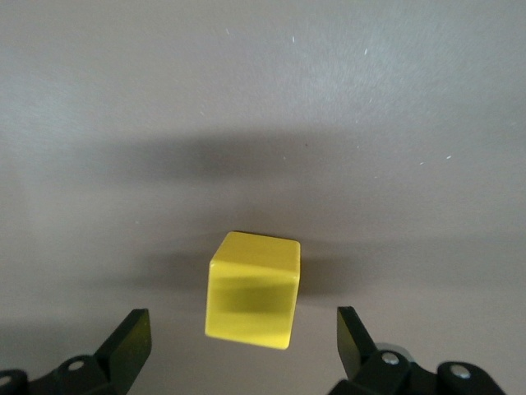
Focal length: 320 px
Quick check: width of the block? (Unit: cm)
5.0
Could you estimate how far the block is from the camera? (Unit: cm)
17.8
